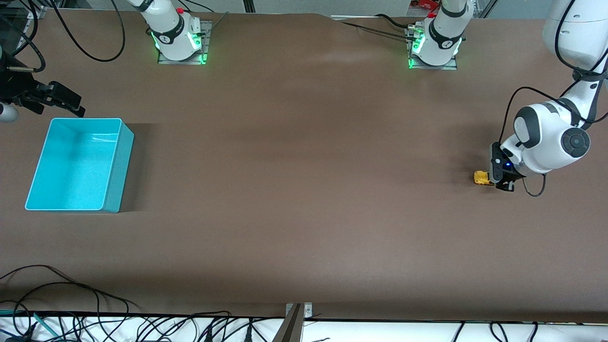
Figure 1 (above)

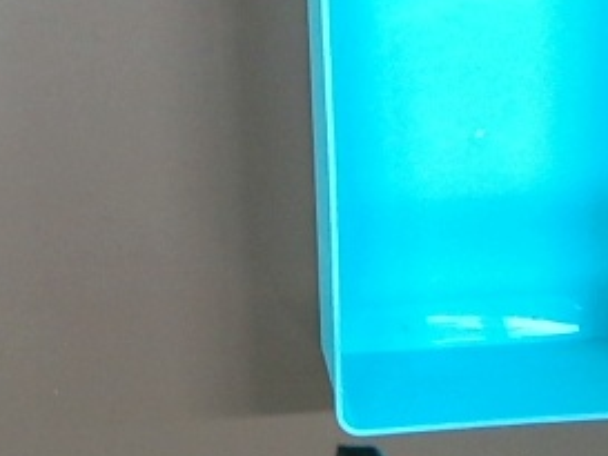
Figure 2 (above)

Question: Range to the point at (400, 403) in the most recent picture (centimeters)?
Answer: 56.7 cm

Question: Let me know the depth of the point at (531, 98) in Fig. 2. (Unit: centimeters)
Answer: 61.4 cm

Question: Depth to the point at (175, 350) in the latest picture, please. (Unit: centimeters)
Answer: 61.5 cm

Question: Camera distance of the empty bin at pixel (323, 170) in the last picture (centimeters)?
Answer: 56.4 cm

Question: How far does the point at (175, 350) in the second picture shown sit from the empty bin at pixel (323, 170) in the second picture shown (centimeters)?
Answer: 17.0 cm

